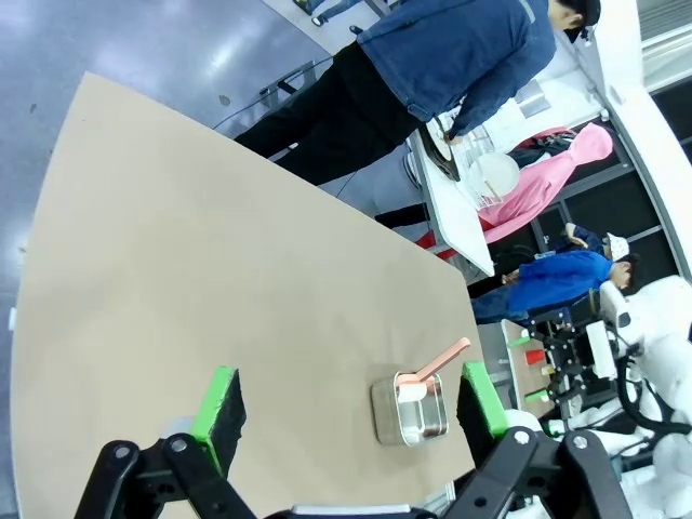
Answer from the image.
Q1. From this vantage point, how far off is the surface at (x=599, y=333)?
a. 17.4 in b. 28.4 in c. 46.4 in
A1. a

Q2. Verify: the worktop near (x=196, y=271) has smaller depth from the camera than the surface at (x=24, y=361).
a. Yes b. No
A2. b

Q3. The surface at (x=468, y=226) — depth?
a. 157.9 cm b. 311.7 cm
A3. a

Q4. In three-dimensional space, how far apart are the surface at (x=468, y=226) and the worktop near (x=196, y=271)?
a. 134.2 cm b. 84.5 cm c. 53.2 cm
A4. a

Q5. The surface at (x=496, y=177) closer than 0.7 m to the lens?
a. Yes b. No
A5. b

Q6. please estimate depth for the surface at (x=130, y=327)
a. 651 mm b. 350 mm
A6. b

